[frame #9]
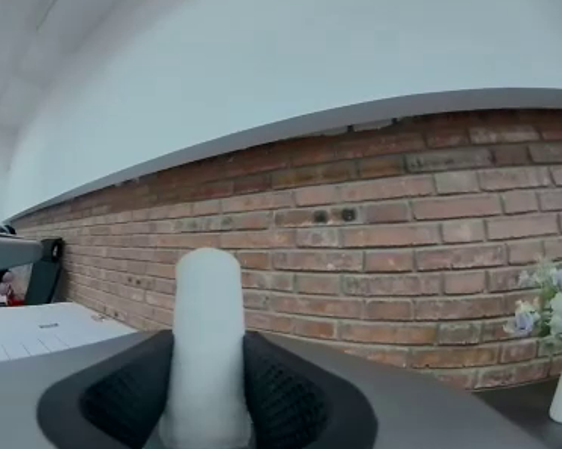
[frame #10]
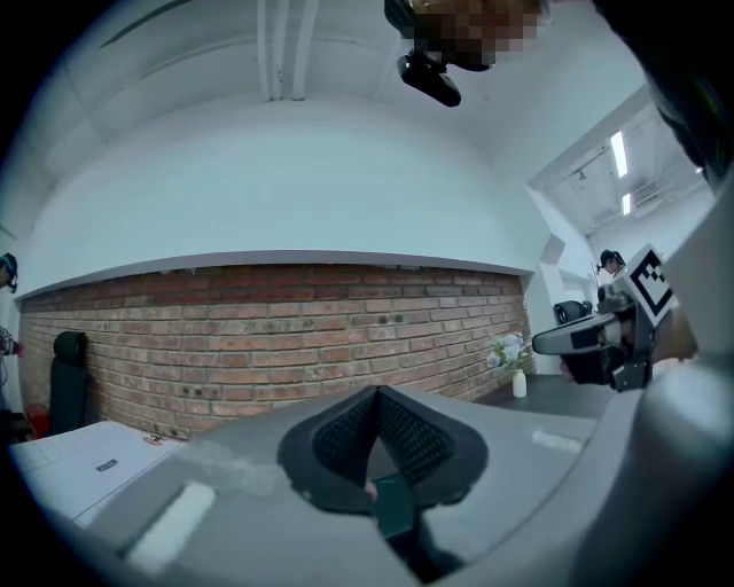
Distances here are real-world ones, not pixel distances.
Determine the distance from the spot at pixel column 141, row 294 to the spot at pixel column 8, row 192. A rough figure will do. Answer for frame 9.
334 cm
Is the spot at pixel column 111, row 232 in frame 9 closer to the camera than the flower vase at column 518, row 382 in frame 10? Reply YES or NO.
NO
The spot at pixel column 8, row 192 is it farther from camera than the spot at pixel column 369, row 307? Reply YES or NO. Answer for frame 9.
YES
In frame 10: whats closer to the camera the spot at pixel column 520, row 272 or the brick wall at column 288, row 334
the brick wall at column 288, row 334
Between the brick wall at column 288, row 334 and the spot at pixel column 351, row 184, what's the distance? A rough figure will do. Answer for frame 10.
62 cm
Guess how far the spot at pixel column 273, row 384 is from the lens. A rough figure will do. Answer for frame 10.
50 cm
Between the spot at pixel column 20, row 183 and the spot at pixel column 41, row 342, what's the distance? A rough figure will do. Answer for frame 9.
237 cm
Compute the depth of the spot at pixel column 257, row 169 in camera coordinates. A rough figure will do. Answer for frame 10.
52 cm
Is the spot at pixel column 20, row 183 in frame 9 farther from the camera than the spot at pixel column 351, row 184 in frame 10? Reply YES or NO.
YES
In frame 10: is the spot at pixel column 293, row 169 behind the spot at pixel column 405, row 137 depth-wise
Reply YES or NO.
NO
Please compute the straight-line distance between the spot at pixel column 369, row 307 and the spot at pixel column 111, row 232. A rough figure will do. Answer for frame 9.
109 cm
